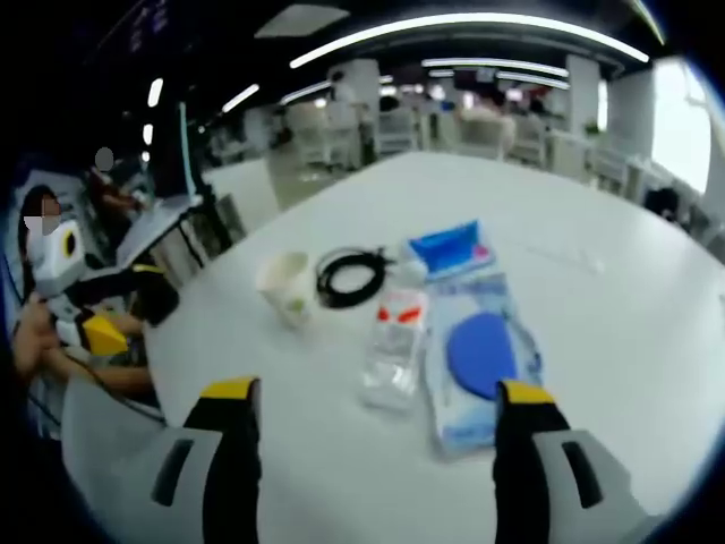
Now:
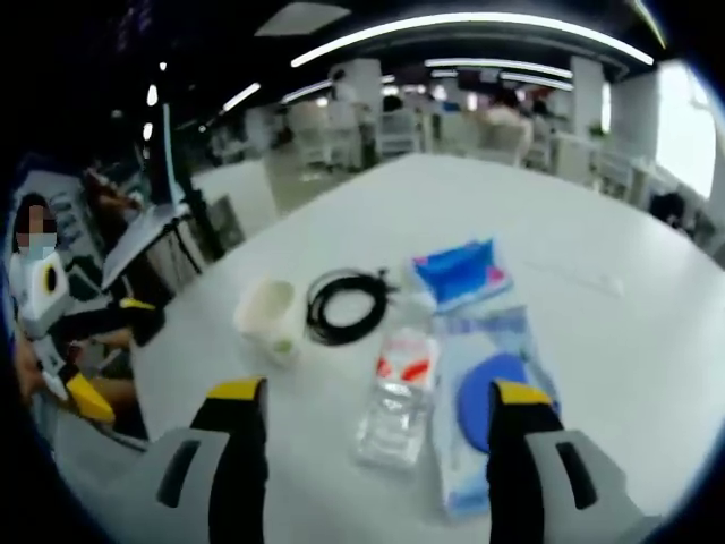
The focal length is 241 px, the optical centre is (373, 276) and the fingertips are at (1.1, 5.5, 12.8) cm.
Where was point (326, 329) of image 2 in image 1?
[333, 295]
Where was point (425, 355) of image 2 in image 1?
[417, 304]
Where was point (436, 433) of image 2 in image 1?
[429, 374]
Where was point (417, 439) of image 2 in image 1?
[412, 378]
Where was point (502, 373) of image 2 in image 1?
[486, 330]
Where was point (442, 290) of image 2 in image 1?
[433, 263]
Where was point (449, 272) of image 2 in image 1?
[439, 248]
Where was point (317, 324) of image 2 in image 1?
[325, 291]
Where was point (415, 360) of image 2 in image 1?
[409, 306]
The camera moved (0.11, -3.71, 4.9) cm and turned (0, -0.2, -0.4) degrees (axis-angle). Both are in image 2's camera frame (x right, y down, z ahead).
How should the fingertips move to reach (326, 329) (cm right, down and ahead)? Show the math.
Match in image 1: (333, 295)
Lens distortion: small
Corrected for the turn = (333, 295) rotated by (0, 0.2, 0.4) degrees = (334, 295)
Shift in y = 295 − 329 = -34 px
Pixels from centre = 295 − 276 = 19 px
Depth = (focal length × move down − pixels from centre × move ahead) ÷ shift = (241 × (-3.71) − 19 × 4.9) ÷ (-34) = (-894.11 − 93.1) ÷ (-34) = -987.21 ÷ (-34) = 29.0 cm
Right of the camera ≈ -5.8 cm
Down from the camera ≈ 6.5 cm
Offset = (right, down, depth) − fingertips = (-5.8, 6.5, 29.0) − (1.1, 5.5, 12.8) = (-6.9, 1.0, 16.2) cm
Between the fingers? no
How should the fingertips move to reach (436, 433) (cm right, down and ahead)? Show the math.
Match in image 1: (429, 374)
Lens distortion: too large to triangulate
Estimated depth ≈ 16.9 cm
Right of the camera ≈ 5.4 cm
Down from the camera ≈ 13.4 cm
Offset = (right, down, depth) − fingertips = (5.4, 13.4, 16.9) − (1.1, 5.5, 12.8) = (4.3, 7.9, 4.1) cm
Between the fingers? no
